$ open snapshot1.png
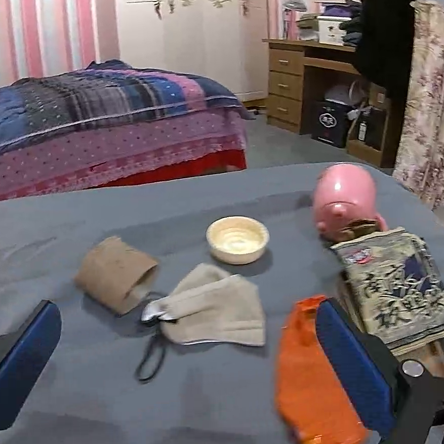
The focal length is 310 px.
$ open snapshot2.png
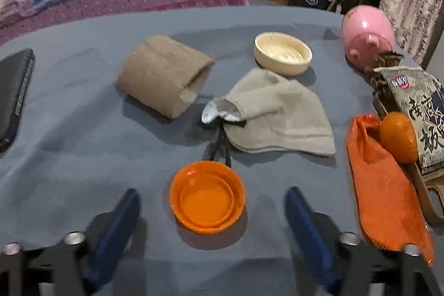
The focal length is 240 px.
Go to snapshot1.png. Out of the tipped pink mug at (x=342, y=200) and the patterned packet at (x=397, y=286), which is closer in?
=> the patterned packet
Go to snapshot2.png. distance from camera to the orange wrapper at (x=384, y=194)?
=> approx. 13 cm
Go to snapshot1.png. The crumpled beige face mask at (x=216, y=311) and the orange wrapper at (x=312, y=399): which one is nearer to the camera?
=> the orange wrapper
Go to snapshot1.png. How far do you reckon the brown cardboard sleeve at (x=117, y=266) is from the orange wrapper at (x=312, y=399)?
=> approx. 18 cm
